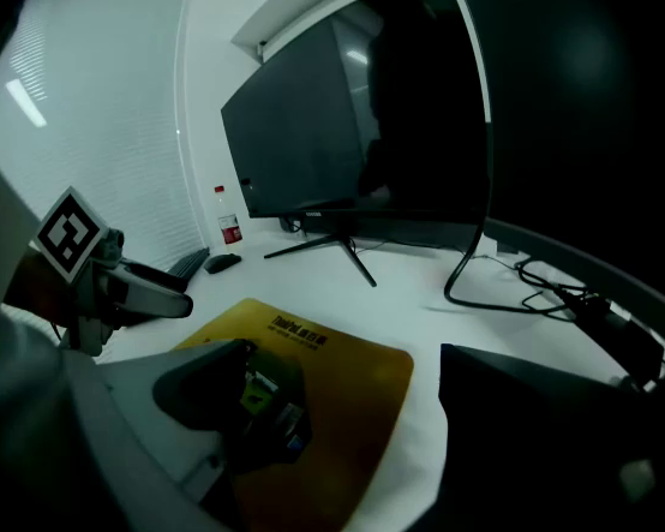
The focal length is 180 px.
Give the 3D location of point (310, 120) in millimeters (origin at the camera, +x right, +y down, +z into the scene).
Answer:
(-41, -256, 268)

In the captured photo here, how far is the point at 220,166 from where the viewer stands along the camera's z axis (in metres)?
0.653

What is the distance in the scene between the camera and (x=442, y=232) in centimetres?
33.1

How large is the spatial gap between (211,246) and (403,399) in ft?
2.744

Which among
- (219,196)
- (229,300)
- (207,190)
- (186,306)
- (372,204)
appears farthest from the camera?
(207,190)

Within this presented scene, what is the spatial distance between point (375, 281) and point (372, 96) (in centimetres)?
27.7

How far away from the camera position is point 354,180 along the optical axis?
284 millimetres

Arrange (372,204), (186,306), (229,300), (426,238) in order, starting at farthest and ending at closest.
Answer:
(426,238)
(229,300)
(372,204)
(186,306)

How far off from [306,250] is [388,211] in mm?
265

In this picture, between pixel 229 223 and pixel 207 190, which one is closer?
pixel 229 223

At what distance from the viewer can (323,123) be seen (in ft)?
0.843

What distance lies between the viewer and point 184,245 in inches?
24.92

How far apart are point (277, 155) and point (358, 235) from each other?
0.277m

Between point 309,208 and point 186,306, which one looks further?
point 309,208

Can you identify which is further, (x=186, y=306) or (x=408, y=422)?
(x=186, y=306)

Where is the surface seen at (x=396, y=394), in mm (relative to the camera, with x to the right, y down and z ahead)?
(53, 110, 132)

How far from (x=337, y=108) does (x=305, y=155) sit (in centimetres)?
11.0

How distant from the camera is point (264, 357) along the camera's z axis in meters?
0.189

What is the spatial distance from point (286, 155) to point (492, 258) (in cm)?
46.5

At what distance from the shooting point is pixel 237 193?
0.739m

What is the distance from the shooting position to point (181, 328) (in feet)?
0.824

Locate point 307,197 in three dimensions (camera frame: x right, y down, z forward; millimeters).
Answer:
(-53, -144, 368)

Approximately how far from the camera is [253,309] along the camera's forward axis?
27.7cm
